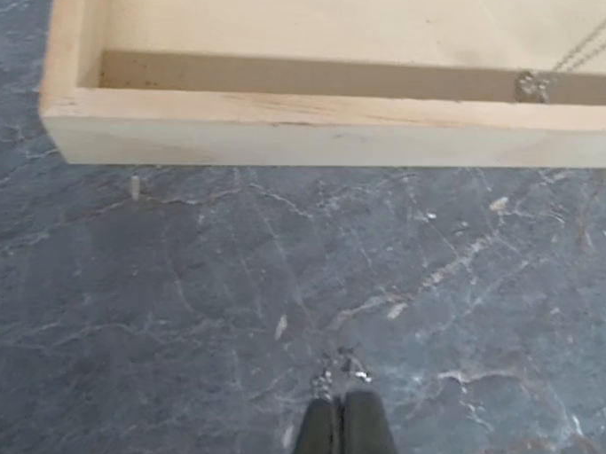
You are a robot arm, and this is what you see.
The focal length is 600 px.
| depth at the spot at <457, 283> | 18.2 cm |
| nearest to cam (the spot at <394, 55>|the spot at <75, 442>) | The spot at <75, 442> |
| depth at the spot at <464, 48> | 19.6 cm |
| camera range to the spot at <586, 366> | 18.6 cm |
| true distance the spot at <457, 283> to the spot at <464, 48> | 7.4 cm |
